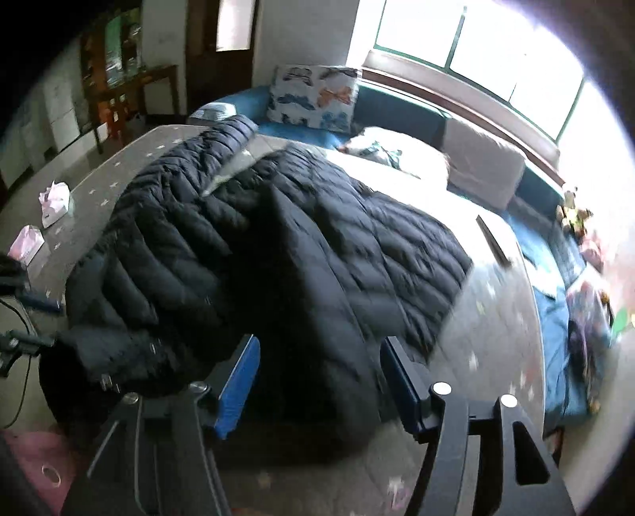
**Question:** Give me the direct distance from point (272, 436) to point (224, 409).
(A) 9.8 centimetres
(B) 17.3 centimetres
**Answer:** B

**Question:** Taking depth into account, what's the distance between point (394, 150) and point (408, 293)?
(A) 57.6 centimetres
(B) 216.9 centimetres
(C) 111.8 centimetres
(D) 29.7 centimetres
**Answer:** C

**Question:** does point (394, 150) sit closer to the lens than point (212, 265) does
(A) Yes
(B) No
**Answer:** B

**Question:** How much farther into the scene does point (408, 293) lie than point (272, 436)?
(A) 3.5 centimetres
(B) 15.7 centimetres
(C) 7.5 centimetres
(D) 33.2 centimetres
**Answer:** C

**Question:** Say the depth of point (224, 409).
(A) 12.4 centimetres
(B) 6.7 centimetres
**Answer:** B

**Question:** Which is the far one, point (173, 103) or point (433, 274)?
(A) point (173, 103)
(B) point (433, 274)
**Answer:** A

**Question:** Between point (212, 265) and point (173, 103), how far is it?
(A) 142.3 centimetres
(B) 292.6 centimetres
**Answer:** B

